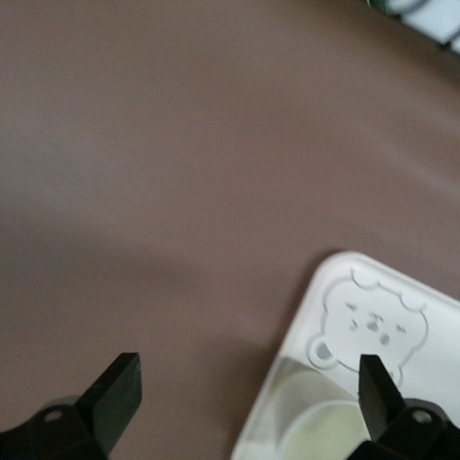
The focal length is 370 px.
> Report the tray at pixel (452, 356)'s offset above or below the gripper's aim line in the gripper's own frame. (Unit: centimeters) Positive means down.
6.0
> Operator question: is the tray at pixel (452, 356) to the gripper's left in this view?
no
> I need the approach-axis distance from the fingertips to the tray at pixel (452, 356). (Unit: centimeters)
15.7
